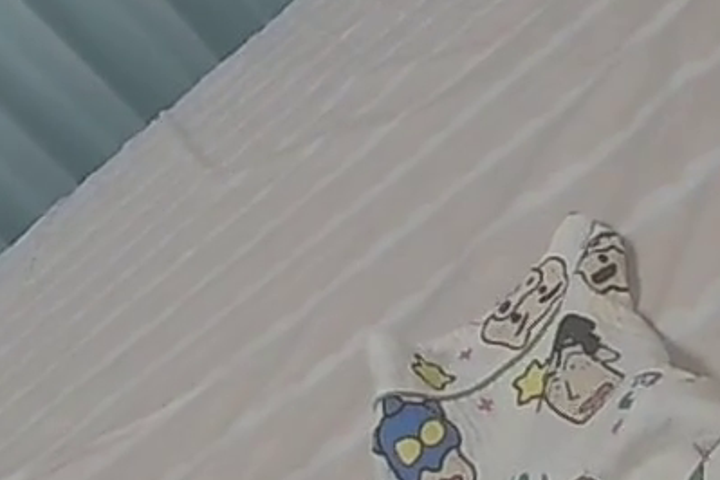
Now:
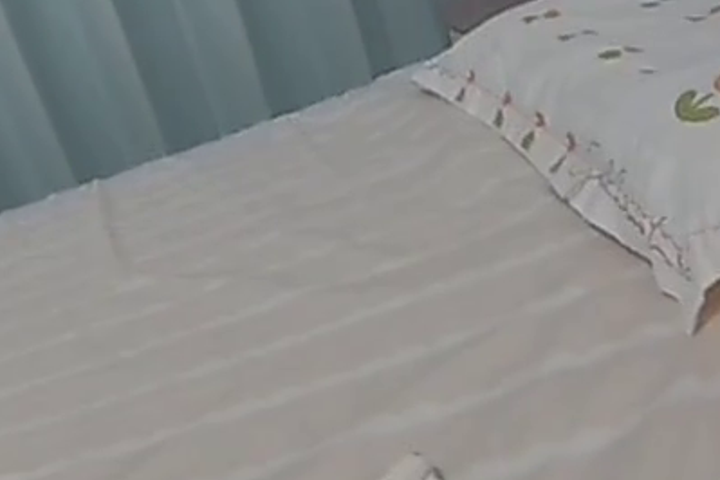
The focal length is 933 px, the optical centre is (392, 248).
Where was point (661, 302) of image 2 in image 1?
out of view
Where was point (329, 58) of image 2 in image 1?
out of view
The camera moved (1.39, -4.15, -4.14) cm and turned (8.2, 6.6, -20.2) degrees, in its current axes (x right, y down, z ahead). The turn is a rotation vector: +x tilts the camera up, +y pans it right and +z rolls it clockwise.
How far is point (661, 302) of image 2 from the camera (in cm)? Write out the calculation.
In image 1: out of view, so can't triangulate
Estimated depth ≈ 58.9 cm
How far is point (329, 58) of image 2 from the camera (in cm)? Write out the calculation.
In image 1: out of view, so can't triangulate
Estimated depth ≈ 171.6 cm
